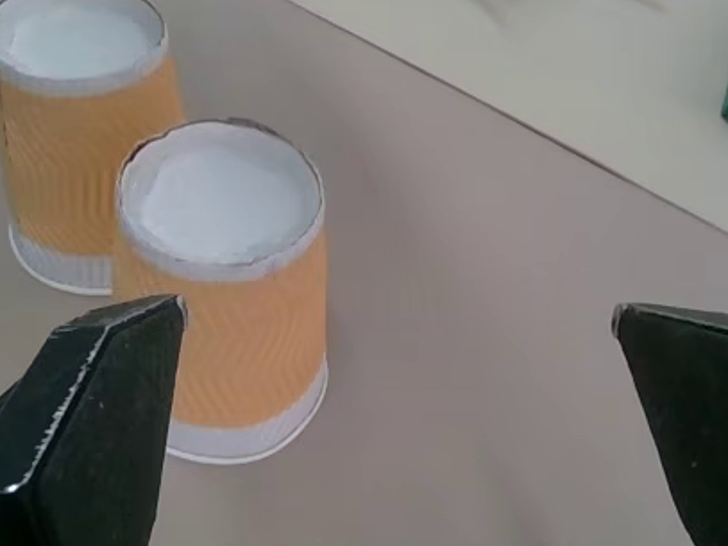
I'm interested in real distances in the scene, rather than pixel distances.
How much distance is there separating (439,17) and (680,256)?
205 millimetres

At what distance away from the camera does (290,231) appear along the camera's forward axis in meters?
0.18

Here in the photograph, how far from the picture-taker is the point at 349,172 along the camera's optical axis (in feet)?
1.06

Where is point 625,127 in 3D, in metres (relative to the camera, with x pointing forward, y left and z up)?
(0.386, -0.142, 0.079)

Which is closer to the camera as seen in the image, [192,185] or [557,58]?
[192,185]

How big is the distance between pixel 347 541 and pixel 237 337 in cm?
7.3

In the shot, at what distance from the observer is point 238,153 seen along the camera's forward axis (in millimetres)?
185

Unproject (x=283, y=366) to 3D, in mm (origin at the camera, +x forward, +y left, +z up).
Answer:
(204, 23, -27)

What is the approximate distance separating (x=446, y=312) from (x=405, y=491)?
78mm

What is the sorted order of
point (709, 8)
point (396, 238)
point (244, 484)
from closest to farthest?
point (244, 484) → point (396, 238) → point (709, 8)

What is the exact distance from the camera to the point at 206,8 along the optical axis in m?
0.39

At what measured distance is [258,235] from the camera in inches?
6.90

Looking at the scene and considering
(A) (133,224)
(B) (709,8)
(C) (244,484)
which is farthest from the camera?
(B) (709,8)

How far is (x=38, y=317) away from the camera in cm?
24.0

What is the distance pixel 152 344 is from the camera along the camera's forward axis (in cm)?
8.7

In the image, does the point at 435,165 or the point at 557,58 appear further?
the point at 557,58

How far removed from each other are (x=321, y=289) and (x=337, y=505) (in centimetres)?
7.0

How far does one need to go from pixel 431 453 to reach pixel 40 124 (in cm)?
16.1

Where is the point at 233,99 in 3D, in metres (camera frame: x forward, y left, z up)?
(0.342, 0.063, 0.084)

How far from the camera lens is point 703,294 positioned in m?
0.31

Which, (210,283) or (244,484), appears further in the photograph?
(244,484)

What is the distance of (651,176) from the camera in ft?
1.19

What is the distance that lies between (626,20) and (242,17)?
252mm
